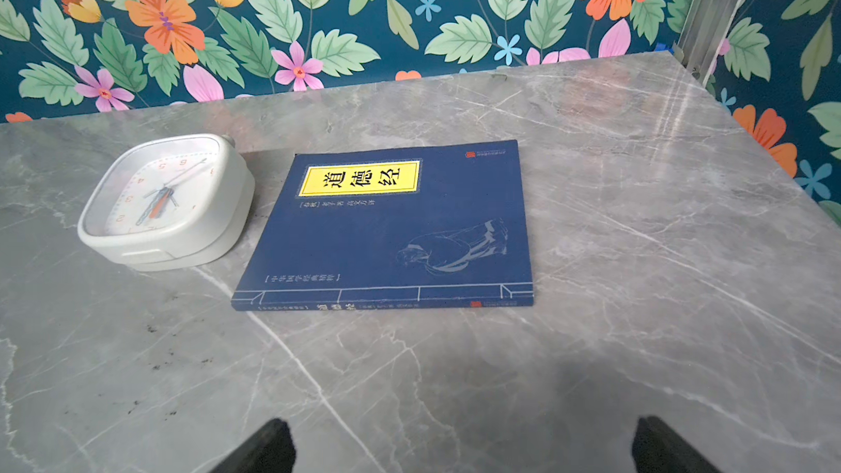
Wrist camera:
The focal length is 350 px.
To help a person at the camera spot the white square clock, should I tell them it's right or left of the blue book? Left
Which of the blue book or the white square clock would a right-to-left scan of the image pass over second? The white square clock
